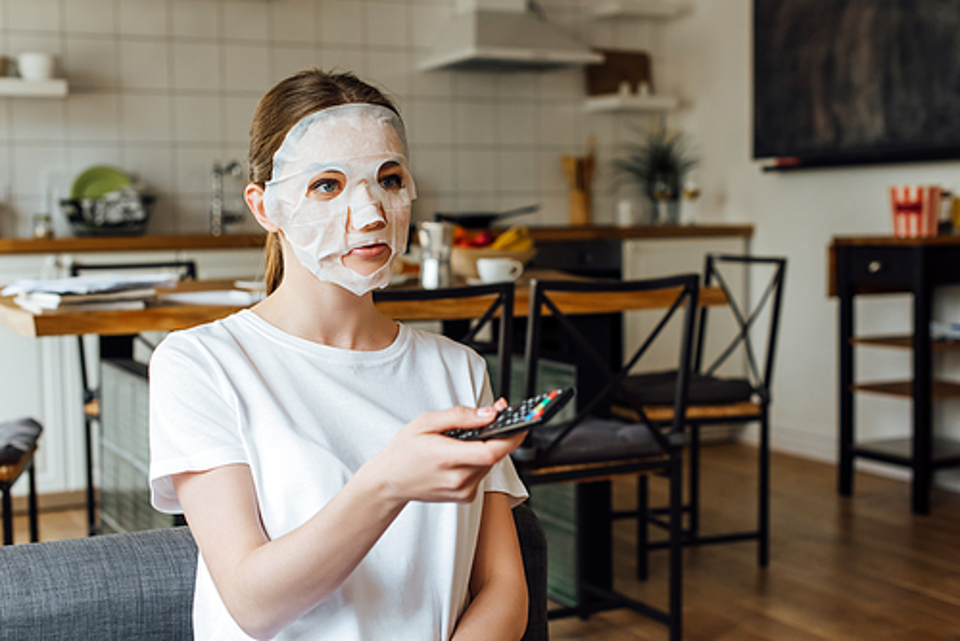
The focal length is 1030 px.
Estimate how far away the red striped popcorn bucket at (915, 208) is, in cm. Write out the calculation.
Opposite edges: (915, 185), (915, 237)
True size ≈ 17.2 cm
Size in pixels = 237 − 185 = 52 px
Distance from the camera = focal length × true size / size in pixels = 1030 × 17.2 / 52 = 340.7 cm
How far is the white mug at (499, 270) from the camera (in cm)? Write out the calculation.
Opposite edges: (477, 270), (523, 269)
True size ≈ 11.4 cm
Size in pixels = √((523 − 477)² + (270 − 269)²) = 46 px
Distance from the camera = focal length × true size / size in pixels = 1030 × 11.4 / 46 = 255.3 cm
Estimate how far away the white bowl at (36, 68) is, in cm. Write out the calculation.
Opposite edges: (17, 65), (55, 65)
True size ≈ 13.8 cm
Size in pixels = 55 − 17 = 38 px
Distance from the camera = focal length × true size / size in pixels = 1030 × 13.8 / 38 = 374.1 cm
